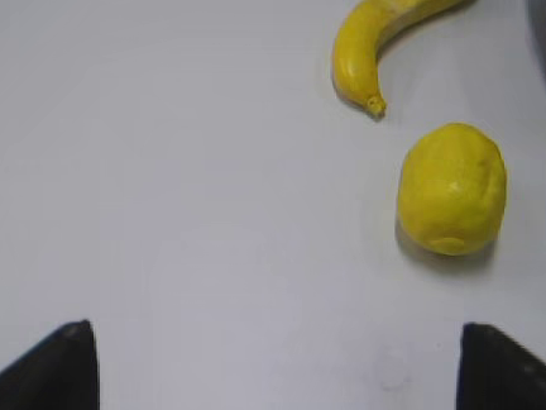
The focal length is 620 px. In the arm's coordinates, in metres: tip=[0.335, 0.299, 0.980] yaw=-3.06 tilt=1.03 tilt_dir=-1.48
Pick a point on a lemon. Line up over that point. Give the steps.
Lemon: pixel (451, 190)
Going straight down, the gripper lands: below the image
Error right in the image ≈ 0.102 m
Error up in the image ≈ 0.180 m
Image right, in the arm's axes = (cos(yaw), sin(yaw)) = (cos(-3.06), sin(-3.06)) = (-0.997, -0.082)
Image up, in the arm's axes = (-sin(yaw), cos(yaw)) = (0.082, -0.997)
Move = error right × image right + error up × image up = 0.102 × (-0.997, -0.082) + 0.180 × (0.082, -0.997) = (-0.087, -0.188) m
Goal = tip + move = (0.335, 0.299) + (-0.087, -0.188) = (0.248, 0.111) m
Distance to move = √((-0.087)² + (-0.188)²) = 0.207 m
Lined up before the move (within 0.02 m)? 0.207 ≥ 0.02, so no
